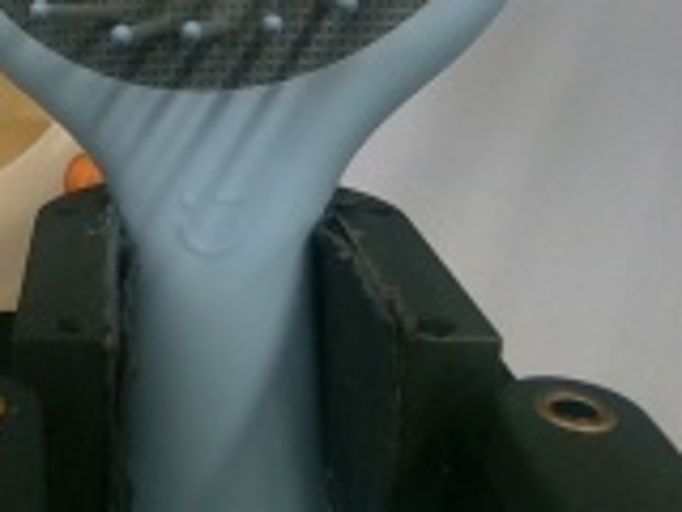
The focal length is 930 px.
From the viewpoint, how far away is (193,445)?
0.09 m

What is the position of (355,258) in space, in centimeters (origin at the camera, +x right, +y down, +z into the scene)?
(0.1, 0.0, 9.1)

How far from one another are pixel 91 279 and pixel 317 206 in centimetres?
2.6

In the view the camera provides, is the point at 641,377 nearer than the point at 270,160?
No

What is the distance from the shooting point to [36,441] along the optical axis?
2.54 inches

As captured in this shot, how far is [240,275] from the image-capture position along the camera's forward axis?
0.305 ft

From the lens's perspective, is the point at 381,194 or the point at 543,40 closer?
the point at 381,194

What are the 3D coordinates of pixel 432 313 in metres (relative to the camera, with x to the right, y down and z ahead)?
(0.007, 0.005, 0.082)

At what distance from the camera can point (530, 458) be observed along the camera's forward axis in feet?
0.23

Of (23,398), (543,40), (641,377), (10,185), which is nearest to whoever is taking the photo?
(23,398)

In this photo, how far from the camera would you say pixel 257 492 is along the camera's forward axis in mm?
90

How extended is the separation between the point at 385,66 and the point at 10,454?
0.05 m

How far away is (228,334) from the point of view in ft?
0.30

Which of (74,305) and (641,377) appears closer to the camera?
(74,305)

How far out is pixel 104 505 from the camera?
0.250ft

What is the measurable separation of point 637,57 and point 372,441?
312 millimetres

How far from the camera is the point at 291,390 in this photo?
0.09 m

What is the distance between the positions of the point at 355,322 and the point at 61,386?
2.8 cm

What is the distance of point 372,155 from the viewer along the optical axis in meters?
0.34

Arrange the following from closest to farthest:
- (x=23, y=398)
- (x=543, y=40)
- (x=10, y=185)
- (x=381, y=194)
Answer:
(x=23, y=398) < (x=10, y=185) < (x=381, y=194) < (x=543, y=40)

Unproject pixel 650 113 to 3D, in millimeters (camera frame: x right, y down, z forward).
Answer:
(104, -50, 350)
